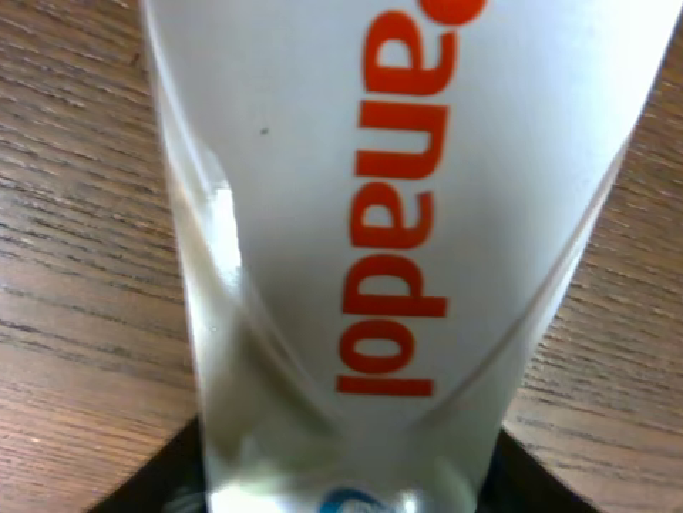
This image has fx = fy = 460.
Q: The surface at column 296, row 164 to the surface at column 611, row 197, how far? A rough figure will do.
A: 6 cm
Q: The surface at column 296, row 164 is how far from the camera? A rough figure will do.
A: 6 cm
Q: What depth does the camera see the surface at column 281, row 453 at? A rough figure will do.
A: 7 cm
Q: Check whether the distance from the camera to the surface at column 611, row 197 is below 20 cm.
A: Yes
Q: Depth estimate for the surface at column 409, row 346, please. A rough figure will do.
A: 7 cm
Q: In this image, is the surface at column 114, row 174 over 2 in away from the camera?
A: Yes
